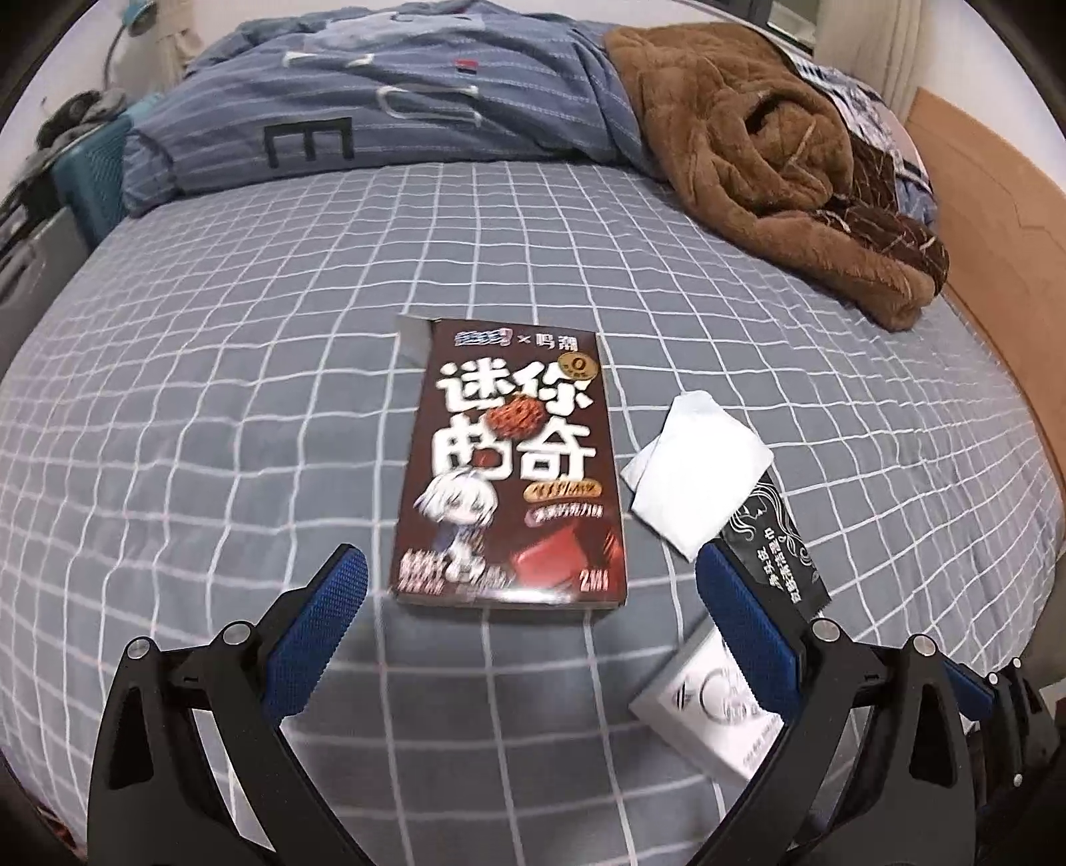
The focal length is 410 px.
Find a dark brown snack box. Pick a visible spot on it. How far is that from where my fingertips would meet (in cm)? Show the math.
Where the fingertips would meet: pixel (528, 544), depth ≈ 13.1 cm
Dark brown snack box: pixel (510, 477), depth ≈ 16.8 cm
Forward = object depth − fingertip depth = 16.8 − 13.1 = 3.7 cm
Right of the fingertips ≈ -0.7 cm
Down from the fingertips ≈ -1.8 cm
Distance = √(forward² + right² + down²) = √(3.7² + (-0.7)² + (-1.8)²) = 4.2 cm
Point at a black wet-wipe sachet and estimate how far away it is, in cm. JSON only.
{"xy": [777, 543], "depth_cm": 20.7}
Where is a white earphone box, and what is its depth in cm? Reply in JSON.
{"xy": [717, 707], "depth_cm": 12.7}
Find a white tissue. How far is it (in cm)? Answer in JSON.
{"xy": [697, 470], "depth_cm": 22.2}
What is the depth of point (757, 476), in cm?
22.2
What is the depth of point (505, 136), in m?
0.505
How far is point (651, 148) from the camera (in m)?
0.514
